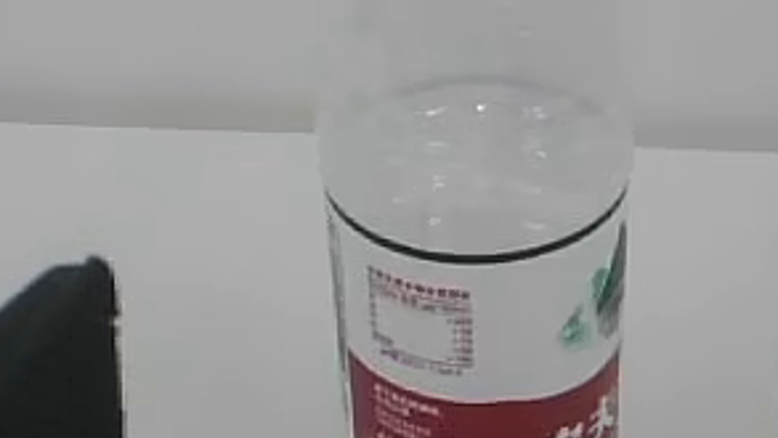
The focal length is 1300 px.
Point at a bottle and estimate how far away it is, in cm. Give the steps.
Position in the image: (473, 131)
Edges: (322, 169), (630, 169)
Size in the image = 630 − 322 = 308 px
Real size ≈ 6.0 cm
Distance = focal length × real size ÷ size in the image = 1300 × 6.0 ÷ 308 = 25.3 cm
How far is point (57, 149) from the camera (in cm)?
49.9
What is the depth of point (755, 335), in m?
0.401
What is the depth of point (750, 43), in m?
0.490
